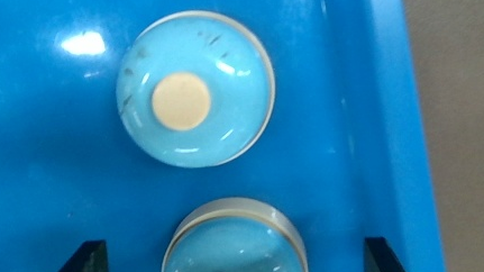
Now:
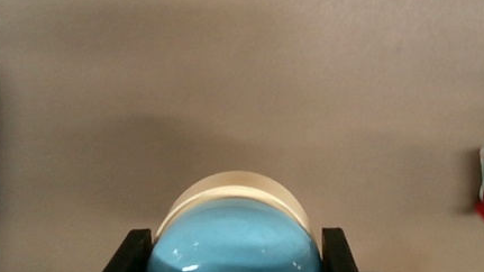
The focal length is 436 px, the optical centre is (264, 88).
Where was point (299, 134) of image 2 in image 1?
out of view
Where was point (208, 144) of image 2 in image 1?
out of view
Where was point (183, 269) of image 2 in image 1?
moved
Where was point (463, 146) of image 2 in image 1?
out of view
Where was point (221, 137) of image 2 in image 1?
out of view
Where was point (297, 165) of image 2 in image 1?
out of view
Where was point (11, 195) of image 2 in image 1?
[448, 0]
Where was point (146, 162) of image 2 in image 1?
out of view
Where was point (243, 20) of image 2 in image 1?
out of view
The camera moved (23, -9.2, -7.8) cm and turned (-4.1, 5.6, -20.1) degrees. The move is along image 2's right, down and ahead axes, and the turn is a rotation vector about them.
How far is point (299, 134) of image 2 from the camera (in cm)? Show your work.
Same point in image 1: out of view, so can't triangulate
Depth: about 26.4 cm
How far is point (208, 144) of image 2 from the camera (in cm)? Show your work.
Same point in image 1: out of view, so can't triangulate
Depth: about 26.5 cm
